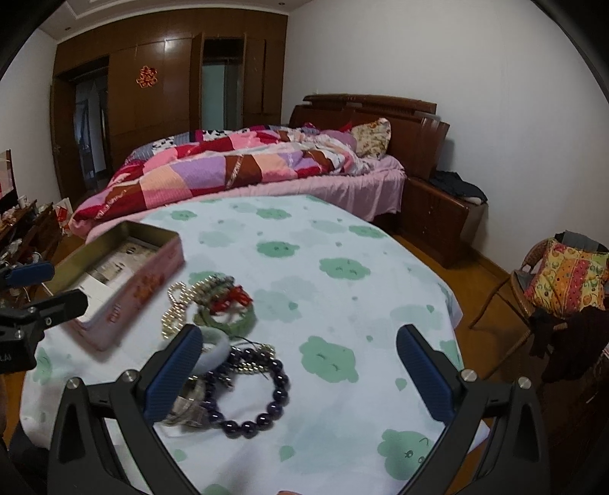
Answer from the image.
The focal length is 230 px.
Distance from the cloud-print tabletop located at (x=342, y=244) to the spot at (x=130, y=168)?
roughly 1487 mm

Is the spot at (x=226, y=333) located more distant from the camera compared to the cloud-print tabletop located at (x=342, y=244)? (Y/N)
N

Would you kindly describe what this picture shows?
A gripper's two jaws reach over a covered table holding strings of beads and an open box, in a bedroom with wooden furniture.

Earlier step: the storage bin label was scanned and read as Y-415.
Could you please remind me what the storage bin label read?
It read Y-415.

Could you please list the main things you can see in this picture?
I can see beaded jewelry, an open box, a table with a printed cover, a bed with colorful bedding, a nightstand, a chair and wooden cabinets.

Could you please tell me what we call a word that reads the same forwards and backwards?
A palindrome

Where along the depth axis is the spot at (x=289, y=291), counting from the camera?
roughly 289 mm

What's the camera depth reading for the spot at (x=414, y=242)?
roughly 1528 mm

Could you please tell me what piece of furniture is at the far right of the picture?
A chair with a patterned cushion

